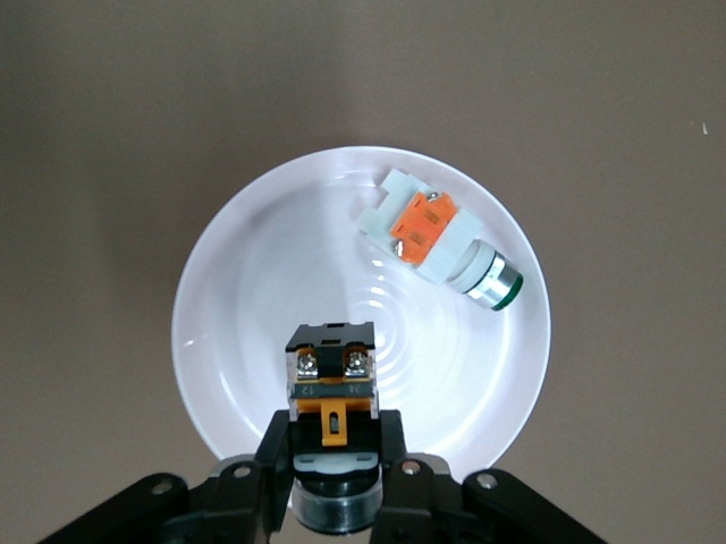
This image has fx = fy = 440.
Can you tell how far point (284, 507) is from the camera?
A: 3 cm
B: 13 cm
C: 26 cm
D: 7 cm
B: 13 cm
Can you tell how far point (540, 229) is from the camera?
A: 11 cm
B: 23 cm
B: 23 cm
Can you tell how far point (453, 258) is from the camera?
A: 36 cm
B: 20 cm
B: 20 cm
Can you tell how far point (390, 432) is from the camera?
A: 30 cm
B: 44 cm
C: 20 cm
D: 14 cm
D: 14 cm
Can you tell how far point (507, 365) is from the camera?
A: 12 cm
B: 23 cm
B: 23 cm
